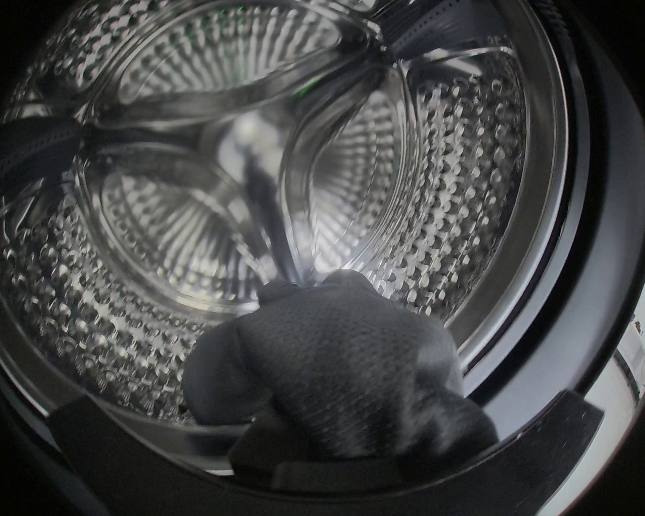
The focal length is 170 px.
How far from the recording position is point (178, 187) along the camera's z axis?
0.556 ft

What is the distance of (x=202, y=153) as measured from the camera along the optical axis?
15.8 cm

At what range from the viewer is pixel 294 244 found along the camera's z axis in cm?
25.2

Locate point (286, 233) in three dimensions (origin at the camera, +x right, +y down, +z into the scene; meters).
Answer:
(-0.050, -0.034, 0.239)

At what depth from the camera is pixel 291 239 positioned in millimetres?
246

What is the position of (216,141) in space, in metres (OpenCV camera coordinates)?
(-0.119, -0.131, 0.155)

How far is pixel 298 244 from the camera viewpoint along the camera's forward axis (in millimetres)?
255

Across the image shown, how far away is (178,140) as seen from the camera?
0.140 m

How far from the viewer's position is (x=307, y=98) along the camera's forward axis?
0.503ft

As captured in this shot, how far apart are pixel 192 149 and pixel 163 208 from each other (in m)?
0.083

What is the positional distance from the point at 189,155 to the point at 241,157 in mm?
63

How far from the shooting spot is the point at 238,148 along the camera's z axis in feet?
0.547

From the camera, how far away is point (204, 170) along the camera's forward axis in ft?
0.557

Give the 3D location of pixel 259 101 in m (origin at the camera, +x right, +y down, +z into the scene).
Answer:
(-0.067, -0.169, 0.144)
